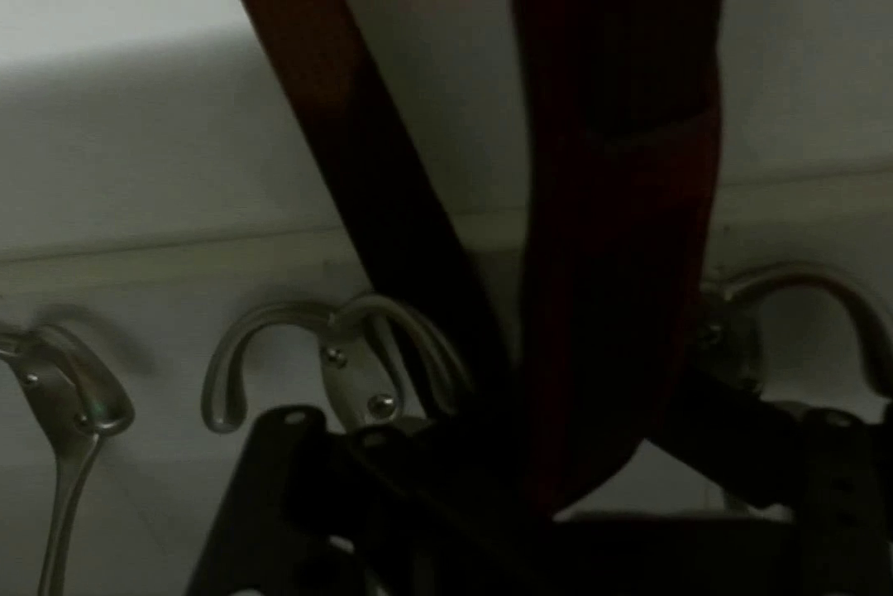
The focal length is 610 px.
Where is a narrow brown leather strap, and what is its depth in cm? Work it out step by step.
Location: (411, 253)
Endpoints: (340, 212), (424, 171)
Size in pixels = sqrt((424 - 340)^2 + (212 - 171)^2) = 93 px
Real size ≈ 2.2 cm
Depth = focal length * real size / size in pixels = 610 * 2.2 / 93 = 14.4 cm
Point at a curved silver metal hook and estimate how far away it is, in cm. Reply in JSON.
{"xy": [889, 362], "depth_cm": 12.8}
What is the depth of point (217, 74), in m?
0.148
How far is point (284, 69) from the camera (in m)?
0.134
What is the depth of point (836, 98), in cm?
13.7
